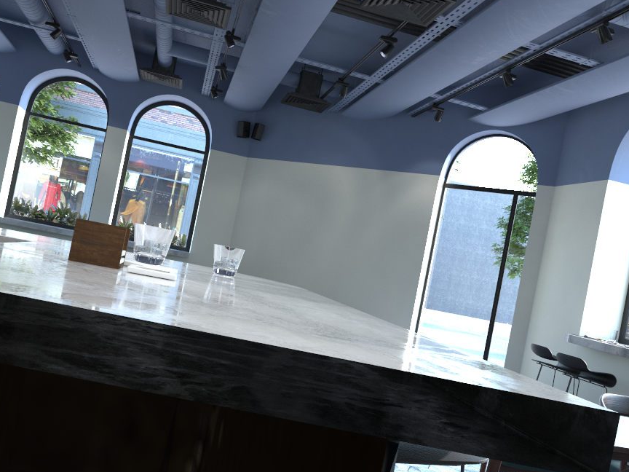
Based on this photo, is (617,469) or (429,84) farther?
(429,84)

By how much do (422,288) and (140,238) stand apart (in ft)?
23.9

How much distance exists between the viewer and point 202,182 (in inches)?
423

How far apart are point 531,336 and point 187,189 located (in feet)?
19.4

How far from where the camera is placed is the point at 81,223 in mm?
1502

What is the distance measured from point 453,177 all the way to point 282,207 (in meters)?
2.67

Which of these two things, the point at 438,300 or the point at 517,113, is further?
the point at 438,300

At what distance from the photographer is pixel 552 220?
304 inches

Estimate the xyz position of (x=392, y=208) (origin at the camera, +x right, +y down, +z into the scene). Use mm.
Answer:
(1080, -376, 8919)

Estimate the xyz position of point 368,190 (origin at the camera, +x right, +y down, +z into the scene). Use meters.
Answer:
(0.77, -0.64, 9.16)

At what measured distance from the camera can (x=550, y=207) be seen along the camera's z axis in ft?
25.6

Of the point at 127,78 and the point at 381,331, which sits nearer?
the point at 381,331

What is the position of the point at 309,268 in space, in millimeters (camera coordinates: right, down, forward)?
(-70, 478, 9496)

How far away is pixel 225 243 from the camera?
33.9ft

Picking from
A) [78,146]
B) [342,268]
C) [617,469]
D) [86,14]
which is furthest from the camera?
[78,146]

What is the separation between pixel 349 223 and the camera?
925 centimetres

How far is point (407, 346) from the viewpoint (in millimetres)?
1028

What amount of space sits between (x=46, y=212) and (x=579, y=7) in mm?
8364

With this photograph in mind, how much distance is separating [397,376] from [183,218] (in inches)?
384

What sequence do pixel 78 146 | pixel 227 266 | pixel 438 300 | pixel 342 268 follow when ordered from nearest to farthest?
pixel 227 266
pixel 438 300
pixel 342 268
pixel 78 146

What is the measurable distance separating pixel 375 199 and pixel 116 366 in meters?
8.34

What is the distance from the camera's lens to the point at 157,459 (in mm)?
2625

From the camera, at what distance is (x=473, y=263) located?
332 inches
